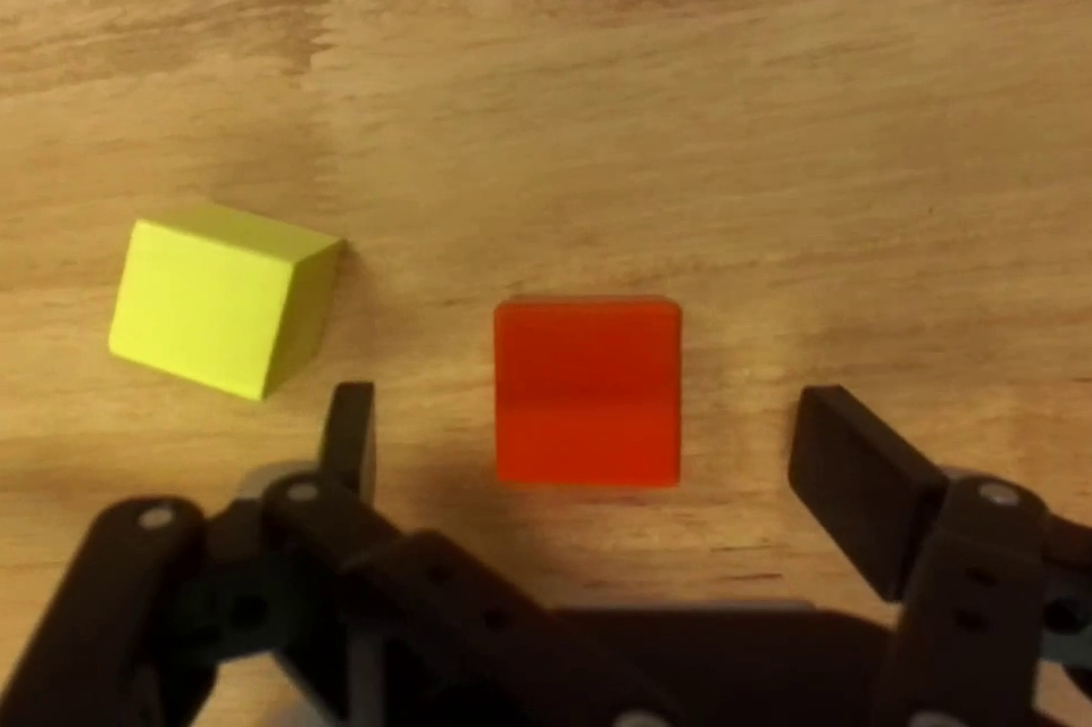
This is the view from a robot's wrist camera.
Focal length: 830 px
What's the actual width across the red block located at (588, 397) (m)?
approximately 0.032 m
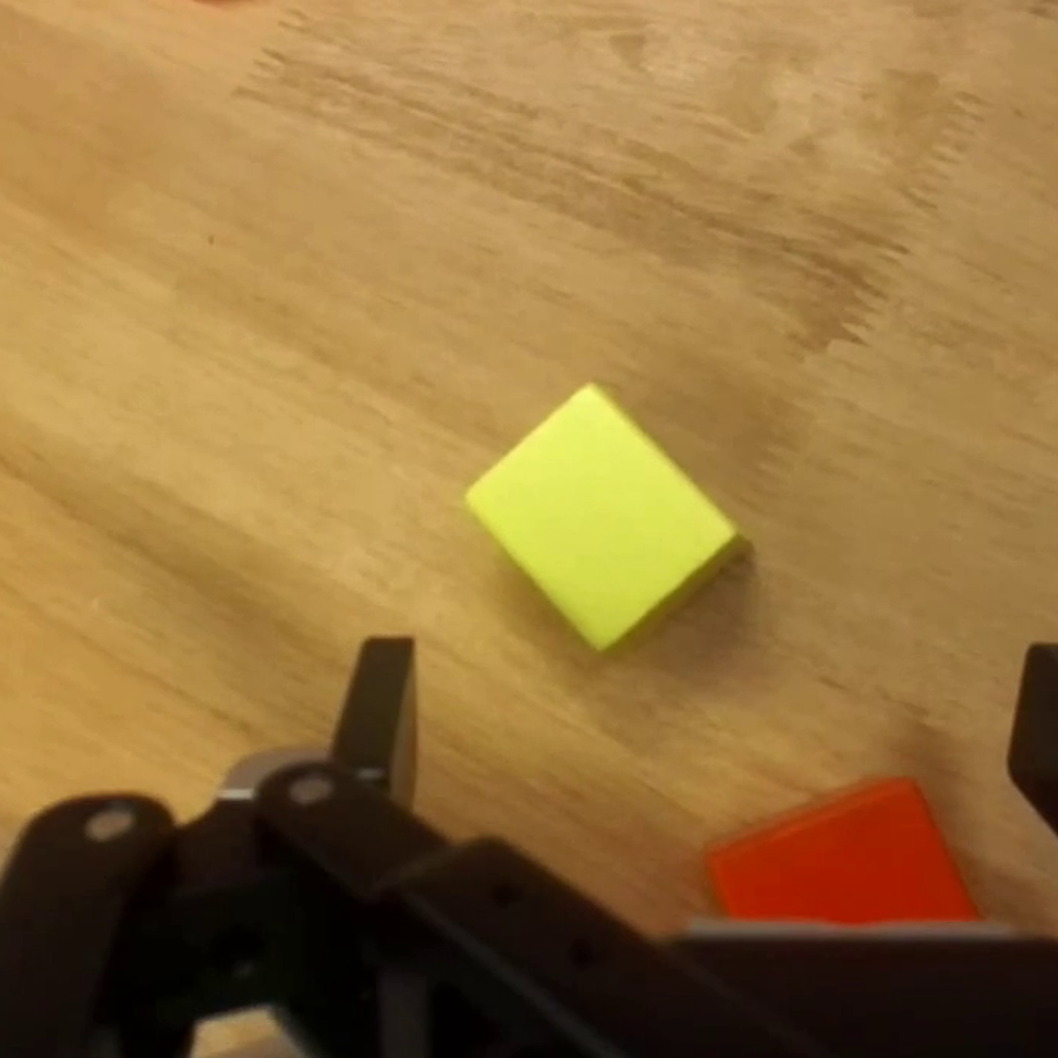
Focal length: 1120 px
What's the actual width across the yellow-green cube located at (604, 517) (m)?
approximately 0.035 m
